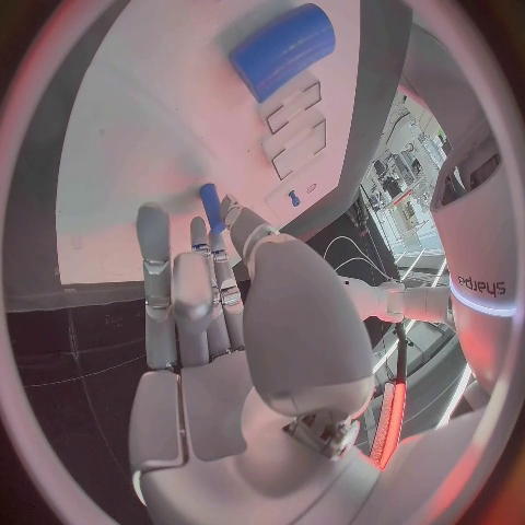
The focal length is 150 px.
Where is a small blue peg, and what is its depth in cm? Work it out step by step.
Location: (211, 207)
Opposite edges: (205, 184), (220, 233)
Size in the image = √((220 - 205)² + (233 - 184)²) = 51 px
Physical size ≈ 4.6 cm
Distance = focal length × physical size / size in the image = 150 × 4.6 / 51 = 13.5 cm
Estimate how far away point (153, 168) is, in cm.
9.8
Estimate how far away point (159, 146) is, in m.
0.086
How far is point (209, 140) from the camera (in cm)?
10.7
